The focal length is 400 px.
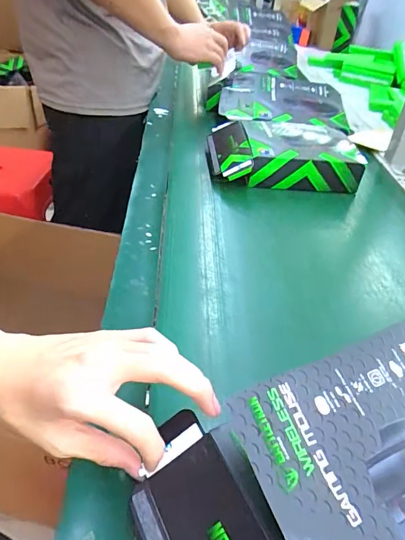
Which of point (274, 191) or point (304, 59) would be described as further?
point (304, 59)

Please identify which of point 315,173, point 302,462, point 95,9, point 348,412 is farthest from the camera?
point 95,9

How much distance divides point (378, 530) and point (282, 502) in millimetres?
53

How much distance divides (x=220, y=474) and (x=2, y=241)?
811 millimetres

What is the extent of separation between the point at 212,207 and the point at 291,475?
1.354ft

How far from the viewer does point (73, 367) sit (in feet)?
0.814

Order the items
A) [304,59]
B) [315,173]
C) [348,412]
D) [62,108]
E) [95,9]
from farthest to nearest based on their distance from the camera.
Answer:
[304,59] > [62,108] > [95,9] > [315,173] > [348,412]

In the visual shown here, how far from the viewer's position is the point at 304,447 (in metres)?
0.228

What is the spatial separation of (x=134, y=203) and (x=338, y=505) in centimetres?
45.1

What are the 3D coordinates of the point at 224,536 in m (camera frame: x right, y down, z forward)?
(0.013, 0.153, 0.230)

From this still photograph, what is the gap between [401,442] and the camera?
0.242 m

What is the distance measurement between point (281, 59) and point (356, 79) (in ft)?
0.940

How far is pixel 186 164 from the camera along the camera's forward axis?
678mm

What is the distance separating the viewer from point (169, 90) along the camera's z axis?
1042mm

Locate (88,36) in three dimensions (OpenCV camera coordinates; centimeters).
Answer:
(-22.9, -46.8, 80.4)

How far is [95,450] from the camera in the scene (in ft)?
0.860

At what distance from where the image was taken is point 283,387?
0.796ft

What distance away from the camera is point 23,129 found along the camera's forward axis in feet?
5.844

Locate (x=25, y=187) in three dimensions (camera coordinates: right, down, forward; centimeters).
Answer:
(-49.5, -23.1, 112.1)

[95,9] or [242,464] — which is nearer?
[242,464]

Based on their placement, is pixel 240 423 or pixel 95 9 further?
pixel 95 9

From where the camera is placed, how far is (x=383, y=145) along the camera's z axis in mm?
829

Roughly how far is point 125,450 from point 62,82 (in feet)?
2.631
